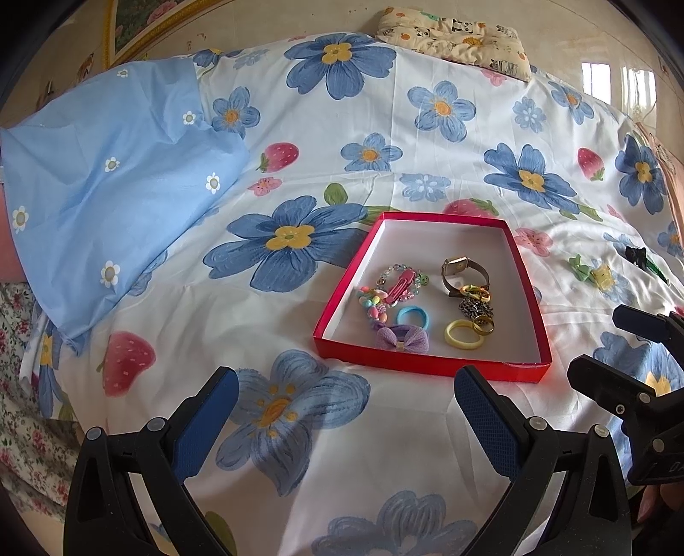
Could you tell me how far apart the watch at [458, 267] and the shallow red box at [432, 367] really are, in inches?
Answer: Somewhere around 6in.
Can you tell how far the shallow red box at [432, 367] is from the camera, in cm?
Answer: Roughly 20cm from the viewpoint.
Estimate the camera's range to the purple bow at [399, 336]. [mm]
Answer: Roughly 237mm.
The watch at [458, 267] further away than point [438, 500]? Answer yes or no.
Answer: yes
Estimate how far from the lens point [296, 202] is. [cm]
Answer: About 52cm.
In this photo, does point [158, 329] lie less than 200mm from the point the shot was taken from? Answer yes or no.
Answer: no
